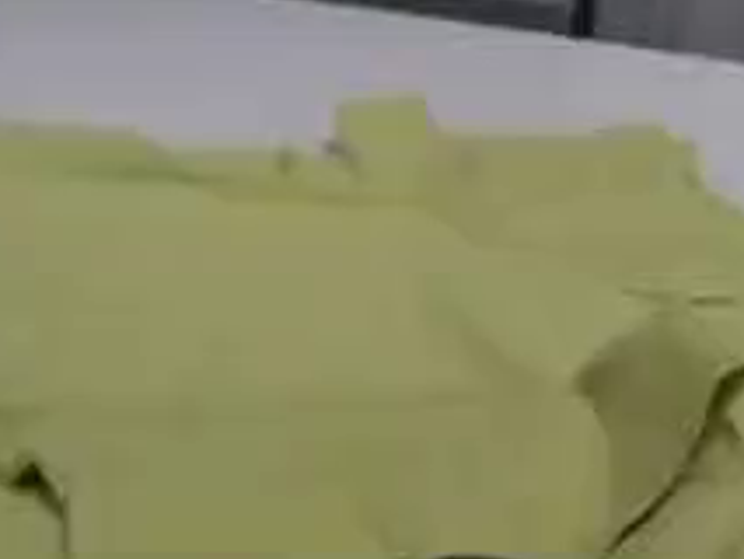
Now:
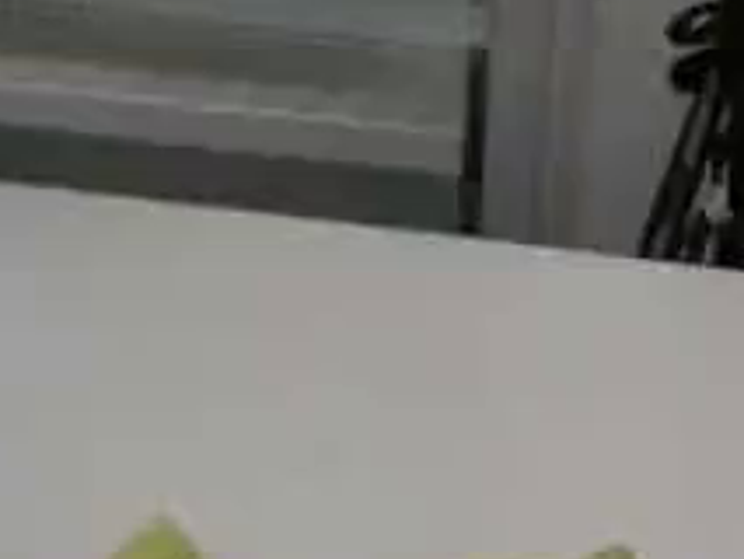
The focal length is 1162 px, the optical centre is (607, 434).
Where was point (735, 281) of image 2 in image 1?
out of view
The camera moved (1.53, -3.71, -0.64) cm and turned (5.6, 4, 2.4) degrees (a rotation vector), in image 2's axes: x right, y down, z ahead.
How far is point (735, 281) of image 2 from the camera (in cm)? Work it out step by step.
In image 1: out of view, so can't triangulate
Depth by eye ≈ 62.0 cm
